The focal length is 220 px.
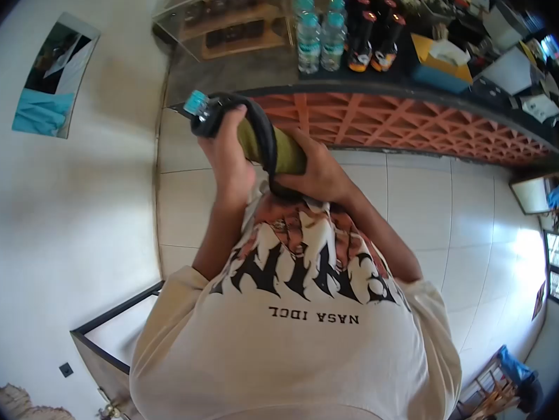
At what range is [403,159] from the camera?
1.383 metres

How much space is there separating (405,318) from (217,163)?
0.990 feet

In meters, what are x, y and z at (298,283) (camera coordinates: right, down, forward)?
(0.019, 0.073, 0.204)

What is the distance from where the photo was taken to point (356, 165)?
149.9cm

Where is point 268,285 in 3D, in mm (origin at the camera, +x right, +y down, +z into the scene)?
(-11, 74, 202)

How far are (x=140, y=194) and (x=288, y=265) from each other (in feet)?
4.553

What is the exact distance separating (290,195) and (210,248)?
159 mm

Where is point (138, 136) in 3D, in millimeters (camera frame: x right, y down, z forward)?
(-929, -496, 1144)

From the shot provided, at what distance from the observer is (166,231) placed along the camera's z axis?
5.367 feet

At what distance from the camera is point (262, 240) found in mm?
267

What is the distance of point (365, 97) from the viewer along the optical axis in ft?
2.079

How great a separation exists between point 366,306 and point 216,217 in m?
0.237

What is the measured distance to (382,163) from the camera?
1371mm

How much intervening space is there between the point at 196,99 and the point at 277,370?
0.307m

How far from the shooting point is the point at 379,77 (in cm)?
49.0

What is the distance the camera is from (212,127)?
25.1 cm

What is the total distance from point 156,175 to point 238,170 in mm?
1702

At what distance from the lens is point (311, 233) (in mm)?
264
